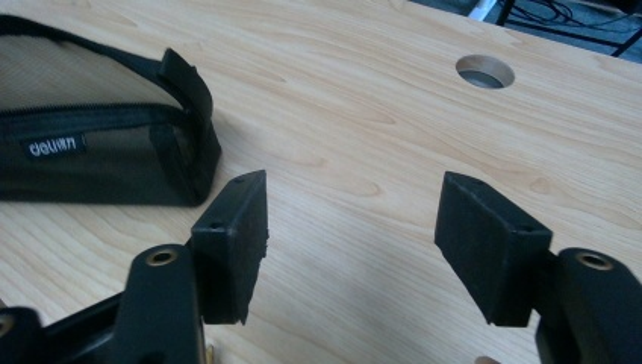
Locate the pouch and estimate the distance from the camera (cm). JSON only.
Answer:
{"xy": [99, 152], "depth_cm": 14.8}

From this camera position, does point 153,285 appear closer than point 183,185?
Yes

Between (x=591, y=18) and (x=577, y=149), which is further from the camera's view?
(x=591, y=18)

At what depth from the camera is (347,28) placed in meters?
0.327

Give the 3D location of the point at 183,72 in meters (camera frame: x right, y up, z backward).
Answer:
(-0.065, 0.052, -0.156)

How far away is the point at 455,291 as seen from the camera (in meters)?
0.170

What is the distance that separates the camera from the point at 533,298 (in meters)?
0.074

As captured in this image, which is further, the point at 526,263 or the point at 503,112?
the point at 503,112

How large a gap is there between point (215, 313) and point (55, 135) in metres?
0.121

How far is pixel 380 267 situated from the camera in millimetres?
178

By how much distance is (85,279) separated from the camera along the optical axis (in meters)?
0.173

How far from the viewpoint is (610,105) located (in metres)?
0.260

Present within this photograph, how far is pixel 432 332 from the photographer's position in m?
0.159

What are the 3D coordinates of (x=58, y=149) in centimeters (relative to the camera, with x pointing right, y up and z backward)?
(-11.5, 1.4, -14.3)

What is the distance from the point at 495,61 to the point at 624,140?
11.6cm

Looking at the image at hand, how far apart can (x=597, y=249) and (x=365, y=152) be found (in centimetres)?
14.5

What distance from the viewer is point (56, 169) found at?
0.517ft

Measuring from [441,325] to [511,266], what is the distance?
0.341 feet
